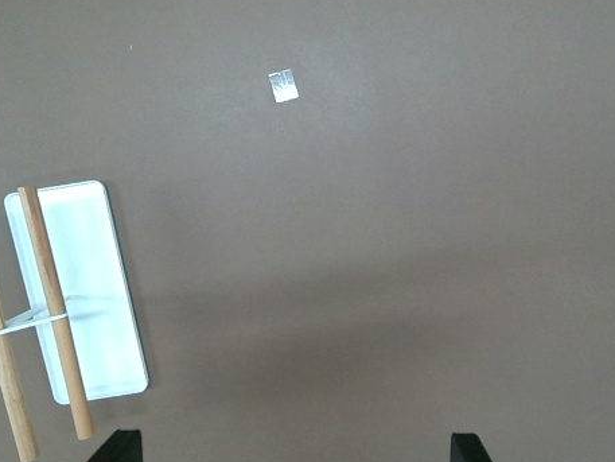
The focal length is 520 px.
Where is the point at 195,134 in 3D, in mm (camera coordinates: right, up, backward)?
(-117, 102, -560)

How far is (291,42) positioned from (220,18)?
77mm

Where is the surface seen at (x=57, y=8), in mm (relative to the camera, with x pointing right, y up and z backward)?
(-255, 227, -547)

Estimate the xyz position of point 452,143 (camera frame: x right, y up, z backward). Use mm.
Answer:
(157, 94, -557)

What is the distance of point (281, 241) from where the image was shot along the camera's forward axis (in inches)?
22.55

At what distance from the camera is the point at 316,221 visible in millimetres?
570

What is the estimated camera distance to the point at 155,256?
0.577 metres

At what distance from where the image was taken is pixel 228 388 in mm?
594

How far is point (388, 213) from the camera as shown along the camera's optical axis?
22.34 inches

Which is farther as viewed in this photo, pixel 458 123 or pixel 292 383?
pixel 292 383

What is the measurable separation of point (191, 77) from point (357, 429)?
0.432 metres

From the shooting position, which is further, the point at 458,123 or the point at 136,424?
the point at 136,424

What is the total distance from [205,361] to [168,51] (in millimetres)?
337

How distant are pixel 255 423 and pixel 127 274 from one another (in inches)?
8.78

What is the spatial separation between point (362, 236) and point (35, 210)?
0.319 m

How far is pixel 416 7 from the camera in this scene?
1.775 ft

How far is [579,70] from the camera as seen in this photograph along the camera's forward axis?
54.6 cm

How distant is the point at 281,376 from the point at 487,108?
0.373 meters

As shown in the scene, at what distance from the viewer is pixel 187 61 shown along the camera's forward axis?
21.70 inches

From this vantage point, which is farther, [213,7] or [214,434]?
[214,434]

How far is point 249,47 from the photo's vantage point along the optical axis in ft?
1.800
